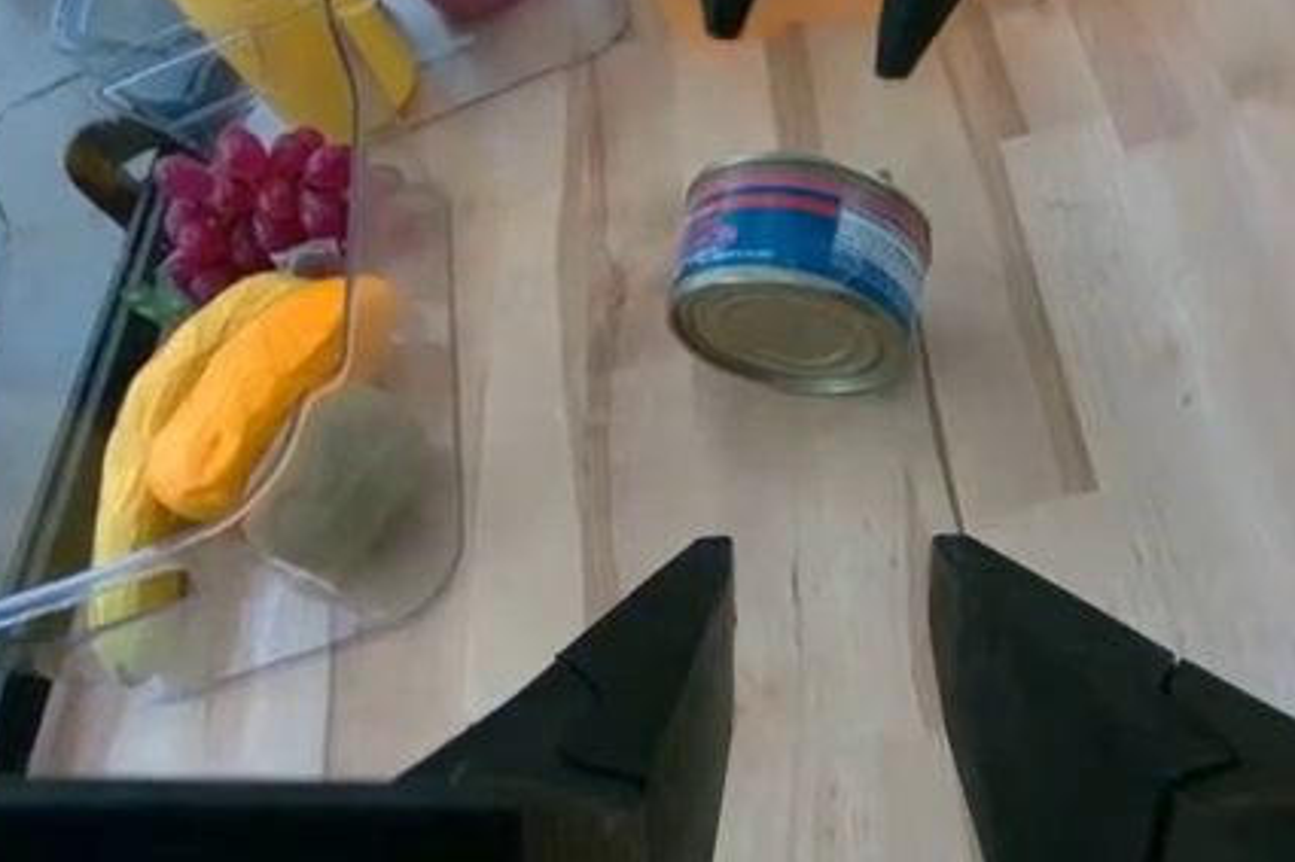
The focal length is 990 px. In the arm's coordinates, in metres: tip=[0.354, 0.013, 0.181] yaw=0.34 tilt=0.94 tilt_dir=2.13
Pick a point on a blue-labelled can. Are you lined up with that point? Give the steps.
Blue-labelled can: pixel (799, 275)
Where the gripper would land if lowered straight down: (991, 835)
Gap right in the image ≈ -0.030 m
Gap up in the image ≈ 0.142 m
Image right, in the arm's axes = (cos(yaw), sin(yaw)) = (cos(0.34), sin(0.34)) = (0.943, 0.333)
Image up, in the arm's axes = (-sin(yaw), cos(yaw)) = (-0.333, 0.943)
Move = gap right · image right + gap up · image up = -0.030 · (0.943, 0.333) + 0.142 · (-0.333, 0.943) = (-0.076, 0.124) m
Goal = tip + move = (0.354, 0.013) + (-0.076, 0.124) = (0.278, 0.137) m
Distance to move = √((-0.076)² + 0.124²) = 0.145 m
Lined up (within 0.02 m)? 0.145 ≥ 0.02, so no
